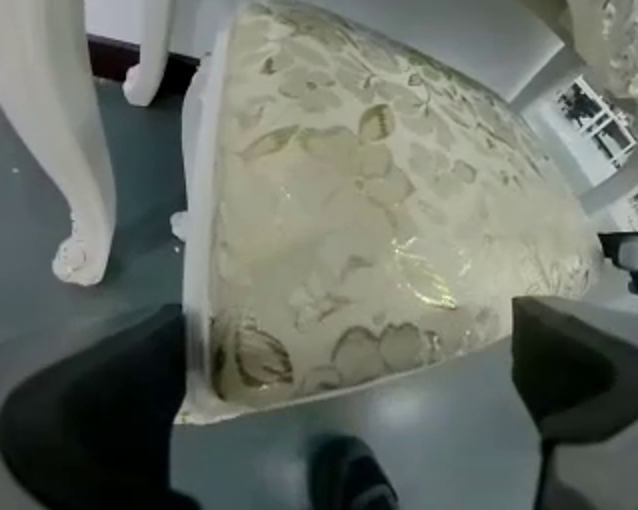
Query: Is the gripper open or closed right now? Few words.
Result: It's open
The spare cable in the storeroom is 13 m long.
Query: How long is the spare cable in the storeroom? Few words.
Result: 13 m long
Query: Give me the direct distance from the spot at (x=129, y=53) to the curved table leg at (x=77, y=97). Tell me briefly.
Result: Going straight from the spot at (x=129, y=53) to the curved table leg at (x=77, y=97) covers 486 millimetres.
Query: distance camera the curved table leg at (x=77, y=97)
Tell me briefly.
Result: The curved table leg at (x=77, y=97) is at a depth of 161 millimetres.
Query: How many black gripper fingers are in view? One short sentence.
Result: There are two black gripper fingers.
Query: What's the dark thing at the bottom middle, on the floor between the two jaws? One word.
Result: Shoe
